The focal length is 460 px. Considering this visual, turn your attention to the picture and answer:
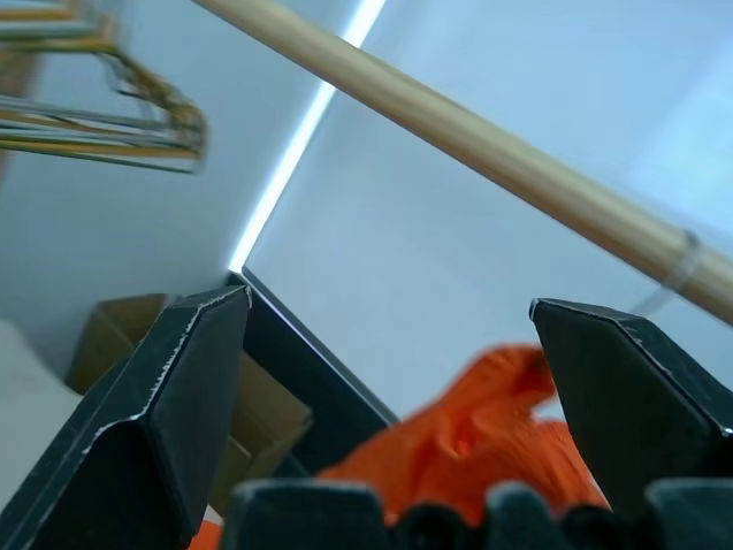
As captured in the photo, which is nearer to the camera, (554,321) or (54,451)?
(54,451)

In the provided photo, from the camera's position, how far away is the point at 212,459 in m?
0.079

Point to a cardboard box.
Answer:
(269, 413)

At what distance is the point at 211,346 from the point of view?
77mm

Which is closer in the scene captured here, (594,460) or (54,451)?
(54,451)

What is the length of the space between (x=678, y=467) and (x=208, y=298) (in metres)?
0.081

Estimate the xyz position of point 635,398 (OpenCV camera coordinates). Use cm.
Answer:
(4.2, 1.9, 7.1)

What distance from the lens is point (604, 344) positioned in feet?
0.258

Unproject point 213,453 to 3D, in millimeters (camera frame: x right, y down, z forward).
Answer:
(-27, 32, 80)

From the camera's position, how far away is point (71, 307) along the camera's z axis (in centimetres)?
82.4

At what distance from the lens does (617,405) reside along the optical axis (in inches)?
2.97

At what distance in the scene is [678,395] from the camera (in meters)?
0.064

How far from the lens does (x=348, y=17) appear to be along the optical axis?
0.832 meters

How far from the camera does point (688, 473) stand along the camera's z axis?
6.3 cm

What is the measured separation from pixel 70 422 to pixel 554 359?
0.089 m

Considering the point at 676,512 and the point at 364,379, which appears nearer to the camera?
the point at 676,512

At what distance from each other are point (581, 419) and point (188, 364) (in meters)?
0.072

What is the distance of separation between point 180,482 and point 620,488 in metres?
0.070
